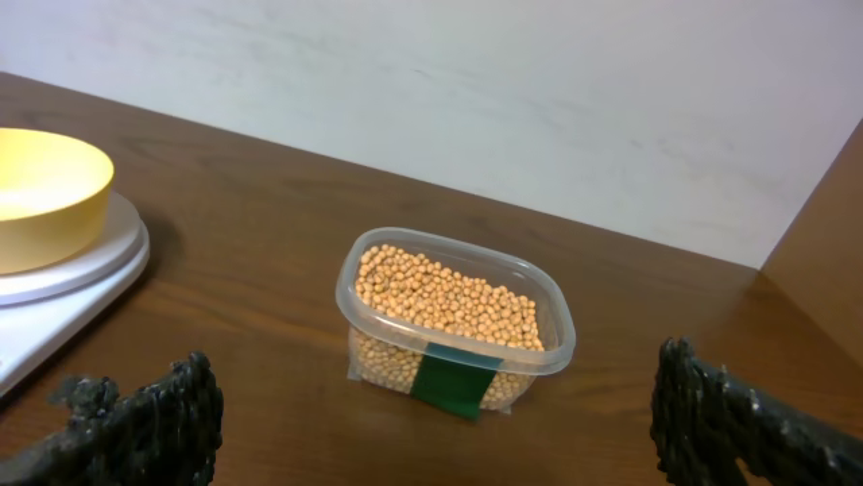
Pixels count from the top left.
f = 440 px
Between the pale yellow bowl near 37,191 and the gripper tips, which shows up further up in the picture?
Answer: In the picture, the pale yellow bowl near 37,191 appears further up.
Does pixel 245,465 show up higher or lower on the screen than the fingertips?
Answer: In the picture, pixel 245,465 appears lower than the fingertips.
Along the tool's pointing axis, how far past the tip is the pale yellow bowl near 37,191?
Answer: The pale yellow bowl near 37,191: 217 mm.
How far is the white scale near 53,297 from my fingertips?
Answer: Looks like 284 mm.
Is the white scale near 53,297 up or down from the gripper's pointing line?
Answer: It's down in the gripper's frame.
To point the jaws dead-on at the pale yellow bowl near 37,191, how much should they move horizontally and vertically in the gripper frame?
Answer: Move 275 mm left and 23 mm down.
